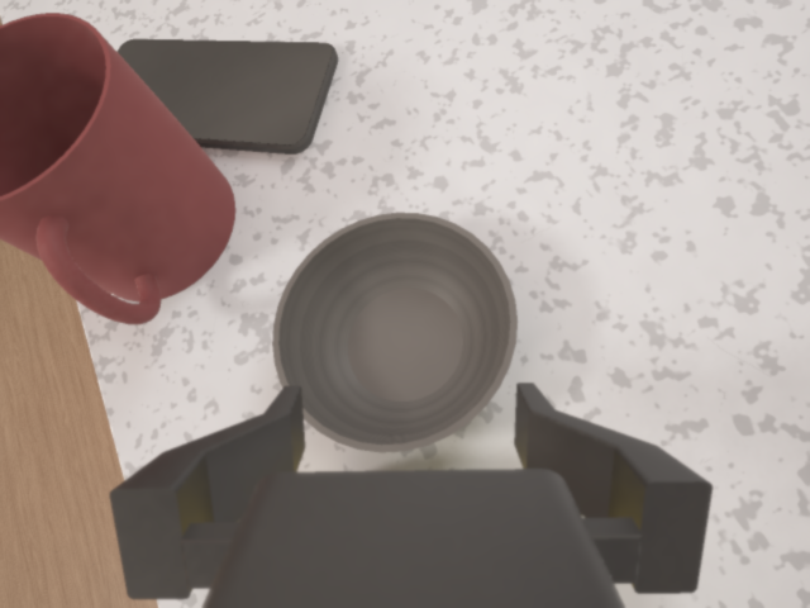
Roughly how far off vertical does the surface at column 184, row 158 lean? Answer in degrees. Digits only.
1
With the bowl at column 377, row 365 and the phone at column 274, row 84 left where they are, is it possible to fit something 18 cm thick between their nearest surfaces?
no
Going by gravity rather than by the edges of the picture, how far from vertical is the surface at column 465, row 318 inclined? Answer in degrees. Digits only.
57
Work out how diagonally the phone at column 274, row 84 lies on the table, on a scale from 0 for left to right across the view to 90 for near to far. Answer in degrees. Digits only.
13
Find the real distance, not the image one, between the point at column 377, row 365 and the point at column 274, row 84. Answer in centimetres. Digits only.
19
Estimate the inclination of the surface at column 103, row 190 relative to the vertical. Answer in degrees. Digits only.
0
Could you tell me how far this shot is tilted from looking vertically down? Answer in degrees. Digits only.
24
